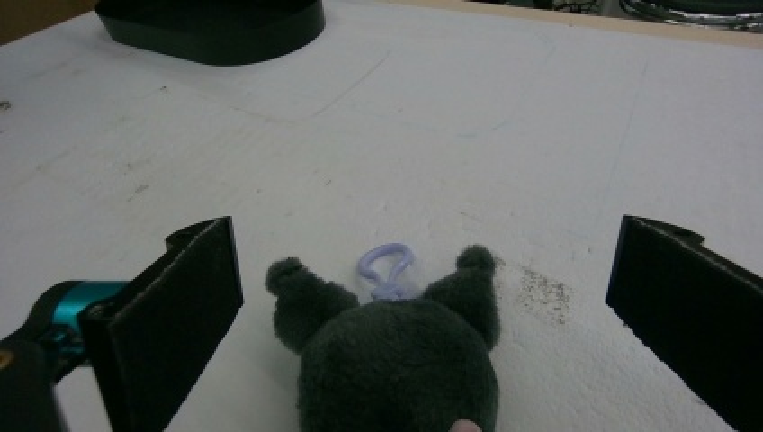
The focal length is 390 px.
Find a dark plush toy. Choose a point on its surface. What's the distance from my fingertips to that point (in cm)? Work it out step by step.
Where the fingertips would meet: pixel (411, 238), depth ~ 11.2 cm
Dark plush toy: pixel (398, 375), depth ~ 10.9 cm
Ahead = object depth - fingertip depth = 10.9 - 11.2 = -0.3 cm
Right of the fingertips ~ -0.4 cm
Down from the fingertips ~ 3.8 cm
Straight-line distance = sqrt(ahead**2 + right**2 + down**2) = sqrt((-0.3)**2 + (-0.4)**2 + 3.8**2) = 3.8 cm
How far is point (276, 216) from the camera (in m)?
0.227
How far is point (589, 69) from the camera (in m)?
0.306
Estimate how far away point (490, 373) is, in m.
0.122
